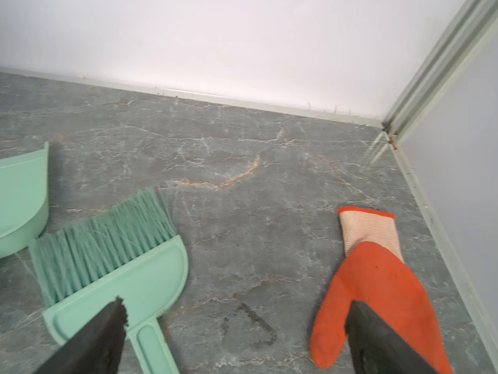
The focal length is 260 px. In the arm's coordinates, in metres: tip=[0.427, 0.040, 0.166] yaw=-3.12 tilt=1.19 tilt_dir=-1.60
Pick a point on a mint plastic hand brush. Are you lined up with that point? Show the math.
Mint plastic hand brush: at (132, 266)
Spot straight below the gripper: (208, 371)
Gap right in the image ≈ -0.075 m
Gap up in the image ≈ 0.074 m
Image right, in the arm's axes = (cos(yaw), sin(yaw)) = (cos(-3.12), sin(-3.12)) = (-1.000, -0.022)
Image up, in the arm's axes = (-sin(yaw), cos(yaw)) = (0.022, -1.000)
Move = gap right × image right + gap up × image up = -0.075 × (-1.000, -0.022) + 0.074 × (0.022, -1.000) = (0.077, -0.072) m
Target = tip + move = (0.427, 0.040) + (0.077, -0.072) = (0.504, -0.032) m
Distance to move = √(0.077² + (-0.072)²) = 0.105 m
Lined up (within 0.02 m)? 0.105 ≥ 0.02, so no
